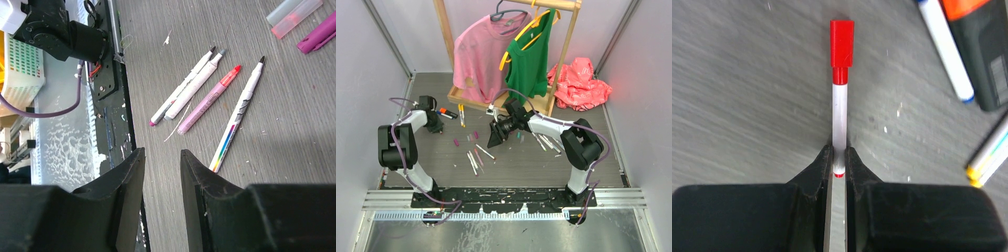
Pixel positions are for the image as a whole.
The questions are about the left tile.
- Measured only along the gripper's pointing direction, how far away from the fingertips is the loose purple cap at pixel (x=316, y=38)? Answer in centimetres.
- approximately 7.9 centimetres
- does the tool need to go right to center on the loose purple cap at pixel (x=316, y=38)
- yes
